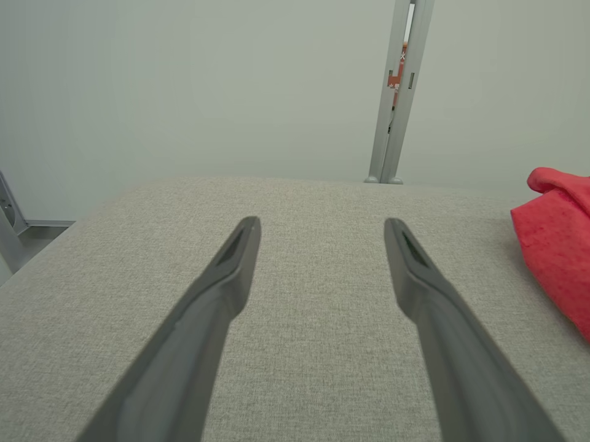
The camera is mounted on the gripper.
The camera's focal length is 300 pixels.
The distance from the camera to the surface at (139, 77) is 666 mm.
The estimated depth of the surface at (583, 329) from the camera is 210 mm.
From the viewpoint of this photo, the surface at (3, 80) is 668 mm away.
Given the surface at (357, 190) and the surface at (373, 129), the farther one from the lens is the surface at (373, 129).
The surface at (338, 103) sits 686 mm from the camera.
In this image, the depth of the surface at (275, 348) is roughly 218 mm.
